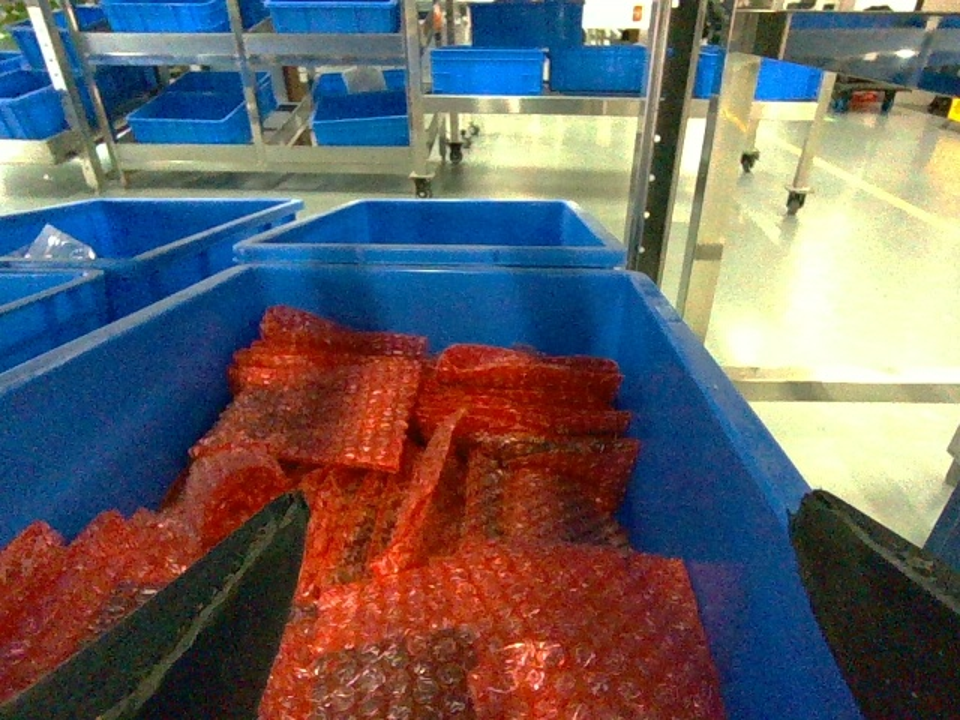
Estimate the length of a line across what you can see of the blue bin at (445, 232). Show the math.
True size ≈ 34.9 cm
Edge pixels: (275, 230), (611, 235)
Size in pixels = √((611 − 275)² + (235 − 230)²) = 336 px
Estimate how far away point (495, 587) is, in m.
0.253
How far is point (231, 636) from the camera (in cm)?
7.6
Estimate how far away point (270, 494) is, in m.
0.328
